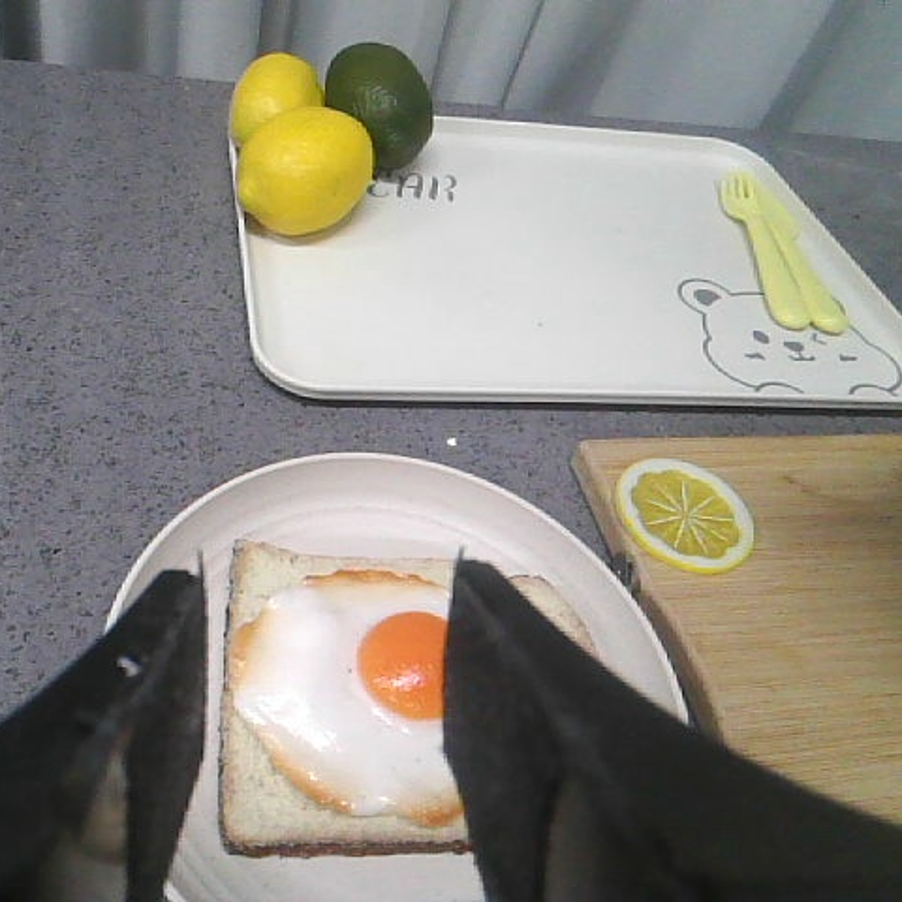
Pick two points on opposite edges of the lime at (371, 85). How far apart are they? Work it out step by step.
Actual size ≈ 7.5 cm
Opposite edges: (343, 49), (420, 148)
Size in the image = √((420 − 343)² + (148 − 49)²) = 125 px
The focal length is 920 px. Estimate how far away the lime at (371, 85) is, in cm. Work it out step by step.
Depth = focal length × actual size ÷ size in the image = 920 × 7.5 ÷ 125 = 55.2 cm
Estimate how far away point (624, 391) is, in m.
0.451
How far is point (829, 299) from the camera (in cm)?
54.1
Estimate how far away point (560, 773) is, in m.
0.079
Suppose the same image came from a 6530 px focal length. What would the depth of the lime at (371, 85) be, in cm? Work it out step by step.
Depth = focal length × actual size ÷ size in the image = 6530 × 7.5 ÷ 125 = 391.8 cm
